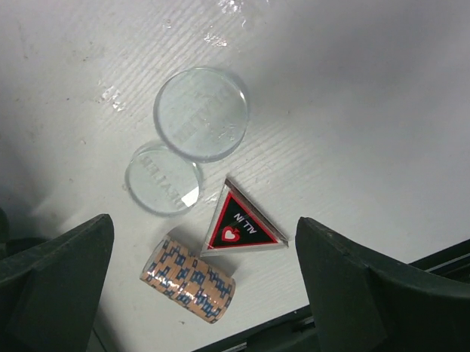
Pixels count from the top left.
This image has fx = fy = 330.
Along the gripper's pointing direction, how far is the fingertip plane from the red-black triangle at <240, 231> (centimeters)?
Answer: around 4.9 centimeters
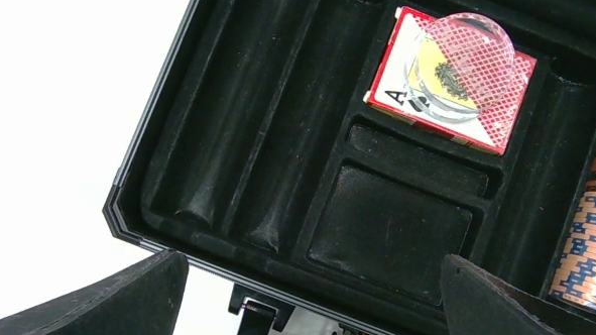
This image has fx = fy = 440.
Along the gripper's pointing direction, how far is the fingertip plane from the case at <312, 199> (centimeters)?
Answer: around 9.7 centimeters
